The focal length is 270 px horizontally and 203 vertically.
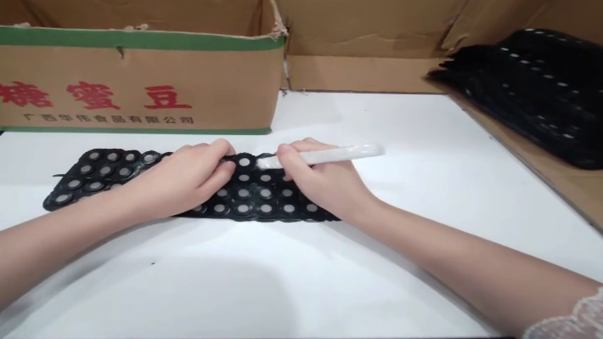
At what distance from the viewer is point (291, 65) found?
0.509m

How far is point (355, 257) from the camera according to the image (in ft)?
0.820

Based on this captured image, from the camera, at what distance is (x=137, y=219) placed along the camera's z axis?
203 millimetres

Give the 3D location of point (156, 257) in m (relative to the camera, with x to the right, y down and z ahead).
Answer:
(-0.122, 0.098, 0.219)

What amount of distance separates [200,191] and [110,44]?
193 millimetres

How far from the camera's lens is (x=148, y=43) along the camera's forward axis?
0.205 metres

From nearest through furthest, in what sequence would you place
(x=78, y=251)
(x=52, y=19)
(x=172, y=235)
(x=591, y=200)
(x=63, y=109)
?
(x=78, y=251) < (x=172, y=235) < (x=63, y=109) < (x=591, y=200) < (x=52, y=19)

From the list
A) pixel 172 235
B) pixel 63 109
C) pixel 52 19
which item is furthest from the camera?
pixel 52 19

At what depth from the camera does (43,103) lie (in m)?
0.254

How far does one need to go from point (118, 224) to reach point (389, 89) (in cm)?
47.6

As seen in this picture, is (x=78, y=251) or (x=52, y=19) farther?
(x=52, y=19)

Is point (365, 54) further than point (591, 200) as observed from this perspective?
Yes

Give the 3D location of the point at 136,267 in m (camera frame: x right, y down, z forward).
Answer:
(-0.134, 0.106, 0.211)

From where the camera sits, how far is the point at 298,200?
0.282 m

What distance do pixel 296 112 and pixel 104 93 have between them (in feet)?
0.852

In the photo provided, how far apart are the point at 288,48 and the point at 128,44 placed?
1.274 feet

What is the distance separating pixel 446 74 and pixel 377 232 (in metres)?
0.446

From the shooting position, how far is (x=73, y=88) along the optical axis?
23.7 centimetres

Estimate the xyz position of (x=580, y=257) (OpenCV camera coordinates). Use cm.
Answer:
(25.0, 10.3, 30.1)

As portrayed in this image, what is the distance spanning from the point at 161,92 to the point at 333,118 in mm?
249

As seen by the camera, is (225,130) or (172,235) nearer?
(172,235)

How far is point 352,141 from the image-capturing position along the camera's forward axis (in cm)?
37.8

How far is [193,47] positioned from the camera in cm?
21.4
